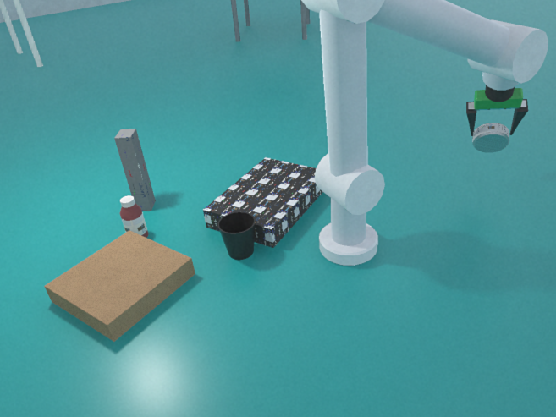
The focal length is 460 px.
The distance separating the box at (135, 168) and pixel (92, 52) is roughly 70.7 in.
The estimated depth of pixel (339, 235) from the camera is 38.7 in.
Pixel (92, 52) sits 103.5 in from the camera.
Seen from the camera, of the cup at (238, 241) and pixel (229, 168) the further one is pixel (229, 168).
